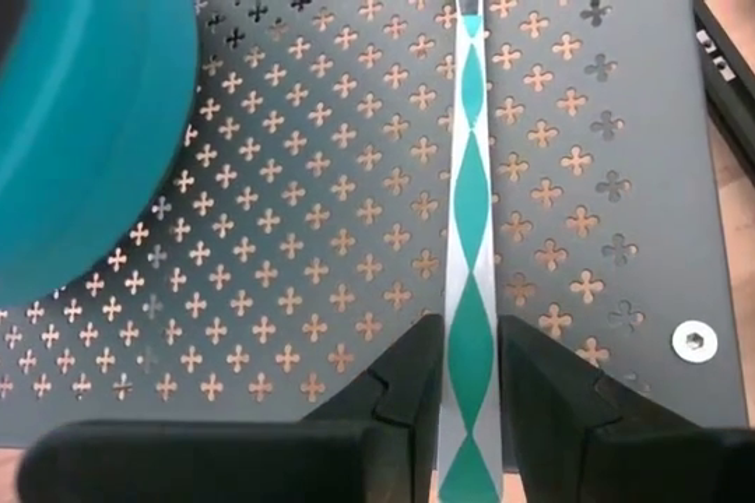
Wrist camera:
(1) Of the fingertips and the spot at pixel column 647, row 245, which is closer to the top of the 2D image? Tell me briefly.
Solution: The spot at pixel column 647, row 245 is nearer the top of the 2D image than the fingertips.
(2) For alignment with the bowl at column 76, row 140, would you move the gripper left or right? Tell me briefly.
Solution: left
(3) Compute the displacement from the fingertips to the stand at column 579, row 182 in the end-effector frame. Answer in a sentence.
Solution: Move 3 cm right, 3 cm up and 2 cm forward.
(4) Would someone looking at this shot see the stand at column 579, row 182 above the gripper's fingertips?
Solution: Yes.
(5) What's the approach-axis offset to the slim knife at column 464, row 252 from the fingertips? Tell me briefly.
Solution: About 1 cm along the axis.
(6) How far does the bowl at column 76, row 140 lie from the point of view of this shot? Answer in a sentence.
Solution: I'd estimate 10 cm.
